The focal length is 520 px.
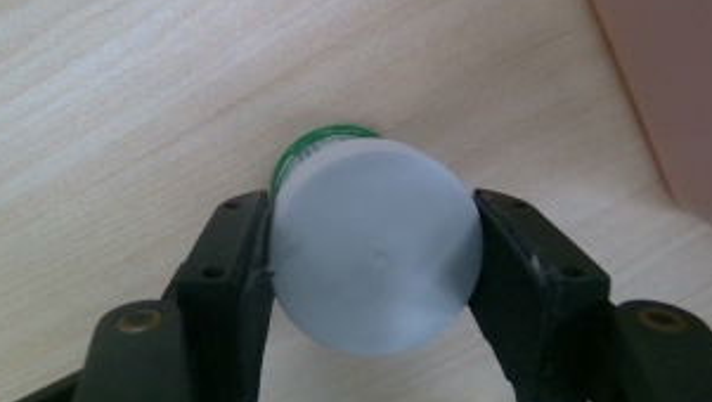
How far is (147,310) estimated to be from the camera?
70 millimetres

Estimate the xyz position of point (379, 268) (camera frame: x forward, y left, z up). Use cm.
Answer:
(9.4, -0.4, -1.2)

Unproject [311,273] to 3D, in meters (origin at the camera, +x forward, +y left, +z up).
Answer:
(0.093, 0.008, -0.013)

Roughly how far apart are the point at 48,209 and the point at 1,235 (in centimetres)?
1.6

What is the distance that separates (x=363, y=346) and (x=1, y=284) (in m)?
0.114

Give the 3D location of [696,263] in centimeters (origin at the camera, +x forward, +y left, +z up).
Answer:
(18.2, -11.6, -2.1)

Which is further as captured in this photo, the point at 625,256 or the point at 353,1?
the point at 625,256

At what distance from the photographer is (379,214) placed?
0.093 m

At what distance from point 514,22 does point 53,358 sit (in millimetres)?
170

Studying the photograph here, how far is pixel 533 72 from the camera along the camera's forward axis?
0.157 meters

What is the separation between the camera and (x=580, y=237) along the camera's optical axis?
0.565 feet

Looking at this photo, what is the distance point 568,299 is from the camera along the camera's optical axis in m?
0.074

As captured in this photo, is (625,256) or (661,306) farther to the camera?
(625,256)

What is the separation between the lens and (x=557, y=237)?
0.283 feet

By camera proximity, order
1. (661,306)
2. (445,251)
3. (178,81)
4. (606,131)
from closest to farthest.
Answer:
(661,306)
(445,251)
(178,81)
(606,131)

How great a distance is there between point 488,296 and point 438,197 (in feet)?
0.067

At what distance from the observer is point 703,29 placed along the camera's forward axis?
12.2 centimetres

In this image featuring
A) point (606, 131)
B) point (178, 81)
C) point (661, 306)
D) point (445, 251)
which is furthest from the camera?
point (606, 131)

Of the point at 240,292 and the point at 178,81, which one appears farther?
the point at 178,81

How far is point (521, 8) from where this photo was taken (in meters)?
0.152

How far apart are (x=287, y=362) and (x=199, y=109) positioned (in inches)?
3.28

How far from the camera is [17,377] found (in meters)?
0.148
